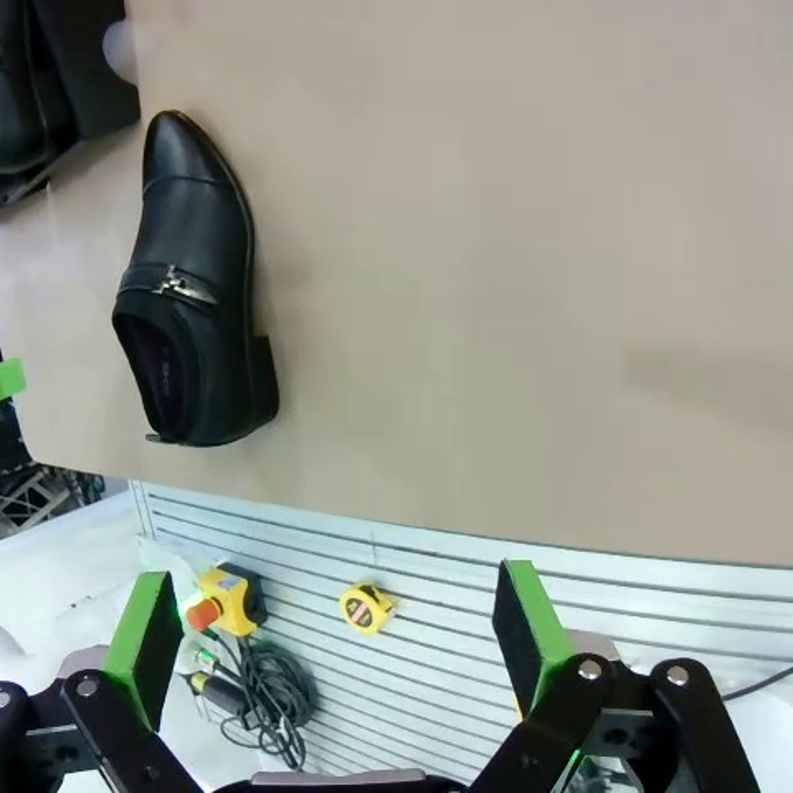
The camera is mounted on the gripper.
**Hey, how wide's the shoe at (204,370)? Answer in cm. Round it.**
About 10 cm.

